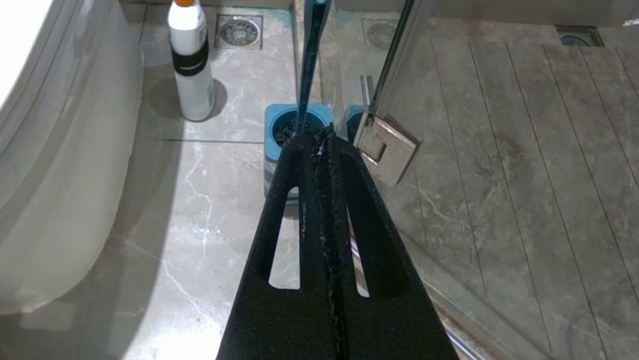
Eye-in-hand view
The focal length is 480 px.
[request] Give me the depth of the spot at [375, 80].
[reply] Estimated at 482 millimeters.
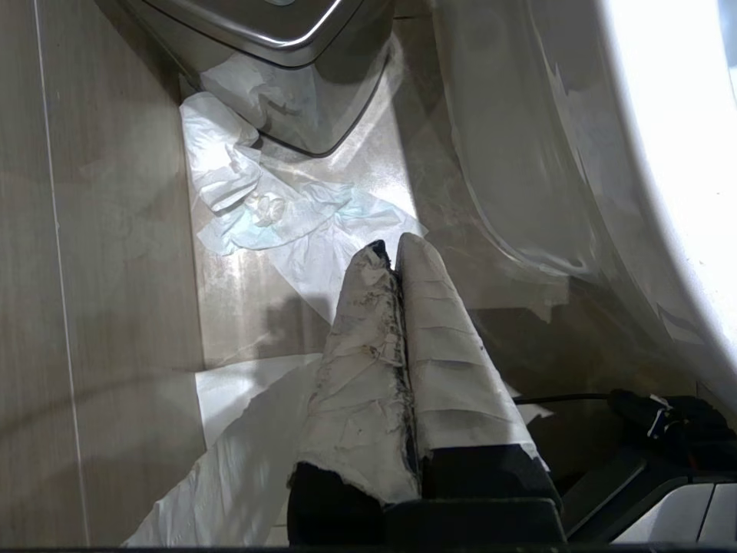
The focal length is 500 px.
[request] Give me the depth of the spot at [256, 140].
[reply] Estimated at 619 millimeters.
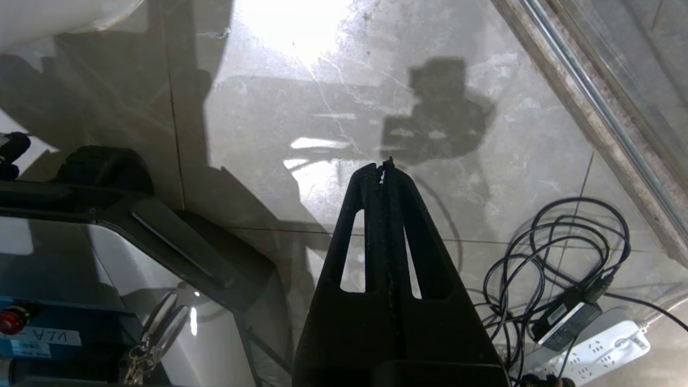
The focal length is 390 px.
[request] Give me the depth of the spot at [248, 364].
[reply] Estimated at 423 millimeters.
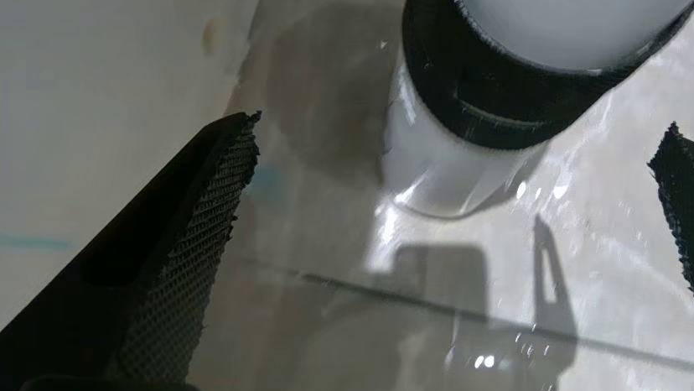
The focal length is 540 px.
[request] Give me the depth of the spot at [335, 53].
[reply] Estimated at 286 millimeters.
